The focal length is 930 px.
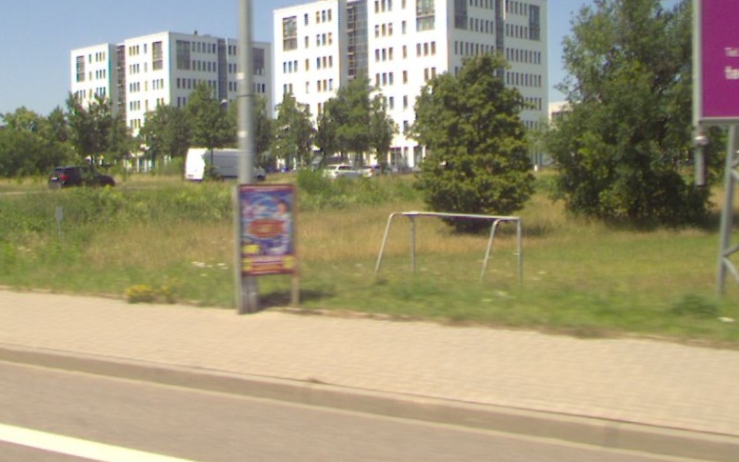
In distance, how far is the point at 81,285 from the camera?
10.8m

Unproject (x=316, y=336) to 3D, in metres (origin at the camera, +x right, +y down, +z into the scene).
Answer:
(-0.48, 0.88, 8.19)

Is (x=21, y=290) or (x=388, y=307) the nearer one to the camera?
(x=388, y=307)

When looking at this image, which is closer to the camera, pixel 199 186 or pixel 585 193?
pixel 585 193

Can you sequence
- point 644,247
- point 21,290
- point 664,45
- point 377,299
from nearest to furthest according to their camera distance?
point 377,299 < point 21,290 < point 644,247 < point 664,45

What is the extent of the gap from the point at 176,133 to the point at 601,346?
71837mm

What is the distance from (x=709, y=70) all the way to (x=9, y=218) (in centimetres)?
2804

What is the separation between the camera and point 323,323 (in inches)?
347

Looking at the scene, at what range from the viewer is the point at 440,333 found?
8.24 metres

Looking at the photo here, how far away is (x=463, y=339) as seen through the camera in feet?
26.3

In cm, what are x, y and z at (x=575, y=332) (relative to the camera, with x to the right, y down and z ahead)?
(170, 81, 817)

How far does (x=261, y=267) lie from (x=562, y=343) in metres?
3.11

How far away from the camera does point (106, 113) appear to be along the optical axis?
178ft

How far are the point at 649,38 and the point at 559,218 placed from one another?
43.7 ft

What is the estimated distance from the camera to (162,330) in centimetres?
854

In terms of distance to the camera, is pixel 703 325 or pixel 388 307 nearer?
pixel 703 325

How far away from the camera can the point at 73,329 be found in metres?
8.49

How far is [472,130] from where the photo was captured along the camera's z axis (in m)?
44.5

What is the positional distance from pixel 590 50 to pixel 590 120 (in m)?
3.58

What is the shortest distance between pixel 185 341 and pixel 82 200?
40.5 metres

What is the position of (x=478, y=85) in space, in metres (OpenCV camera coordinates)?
(5.14, -6.77, 45.56)

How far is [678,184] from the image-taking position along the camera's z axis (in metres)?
50.8

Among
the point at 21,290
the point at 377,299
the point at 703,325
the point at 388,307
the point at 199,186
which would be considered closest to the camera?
the point at 703,325
